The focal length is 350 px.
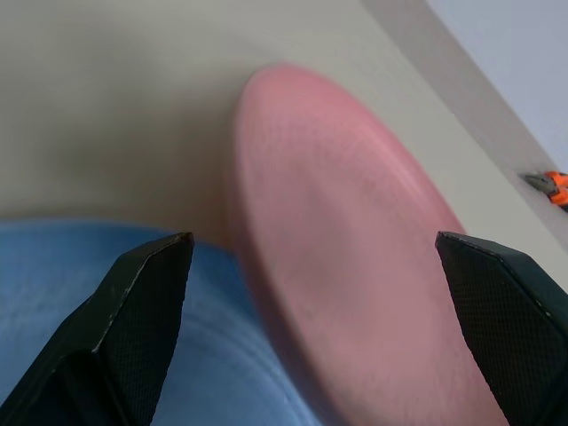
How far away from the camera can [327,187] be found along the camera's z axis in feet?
0.606

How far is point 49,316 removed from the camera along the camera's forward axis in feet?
0.291

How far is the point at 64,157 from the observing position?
0.114 metres

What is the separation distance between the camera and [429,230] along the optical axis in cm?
22.7

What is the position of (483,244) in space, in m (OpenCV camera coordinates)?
(0.048, 0.007, 0.084)

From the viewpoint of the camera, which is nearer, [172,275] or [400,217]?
[172,275]

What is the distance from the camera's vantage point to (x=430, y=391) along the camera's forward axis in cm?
15.8

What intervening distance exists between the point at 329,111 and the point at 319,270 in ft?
0.348

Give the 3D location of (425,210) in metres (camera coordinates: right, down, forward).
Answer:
(0.094, -0.003, 0.233)

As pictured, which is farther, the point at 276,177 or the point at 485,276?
the point at 276,177

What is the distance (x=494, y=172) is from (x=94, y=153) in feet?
1.230

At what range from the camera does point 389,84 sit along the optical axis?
295 millimetres

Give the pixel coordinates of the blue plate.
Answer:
(217,355)

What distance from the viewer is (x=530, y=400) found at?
6.5 cm

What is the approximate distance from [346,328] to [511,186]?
0.327 m

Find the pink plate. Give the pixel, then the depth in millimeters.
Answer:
(356, 256), 176 millimeters

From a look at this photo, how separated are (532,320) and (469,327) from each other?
0.076ft

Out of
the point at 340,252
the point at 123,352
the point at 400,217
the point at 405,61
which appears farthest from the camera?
the point at 405,61

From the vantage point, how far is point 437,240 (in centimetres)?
10.1
